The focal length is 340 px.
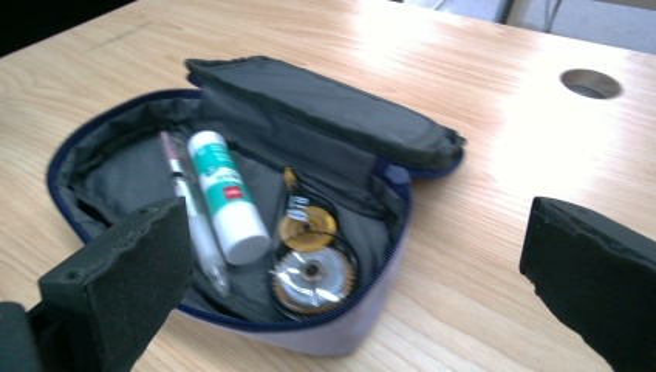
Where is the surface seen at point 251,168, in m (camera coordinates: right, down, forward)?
(-0.054, -0.012, 0.238)

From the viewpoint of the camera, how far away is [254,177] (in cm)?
23.2

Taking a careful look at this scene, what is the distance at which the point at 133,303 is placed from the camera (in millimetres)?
64

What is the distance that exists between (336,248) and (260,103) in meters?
0.11

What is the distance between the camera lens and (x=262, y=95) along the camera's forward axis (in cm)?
22.4

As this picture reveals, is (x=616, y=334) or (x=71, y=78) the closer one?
(x=616, y=334)

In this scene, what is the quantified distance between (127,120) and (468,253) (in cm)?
24.7

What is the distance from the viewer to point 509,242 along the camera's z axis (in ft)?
0.67

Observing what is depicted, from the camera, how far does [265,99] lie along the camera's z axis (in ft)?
0.73

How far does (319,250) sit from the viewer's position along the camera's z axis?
0.18m

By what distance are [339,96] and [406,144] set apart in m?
0.09

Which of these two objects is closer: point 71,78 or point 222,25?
point 71,78

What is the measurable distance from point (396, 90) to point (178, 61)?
0.756ft

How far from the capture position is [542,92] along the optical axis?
11.80 inches

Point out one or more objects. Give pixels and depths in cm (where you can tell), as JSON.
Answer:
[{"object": "slim pen", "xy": [192, 211]}, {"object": "green label", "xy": [225, 192], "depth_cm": 19.5}, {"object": "case", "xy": [325, 117], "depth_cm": 20.5}]

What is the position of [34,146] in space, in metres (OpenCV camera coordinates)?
(-0.240, -0.032, 0.274)

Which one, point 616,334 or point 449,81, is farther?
point 449,81

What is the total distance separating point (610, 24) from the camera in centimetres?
133.2
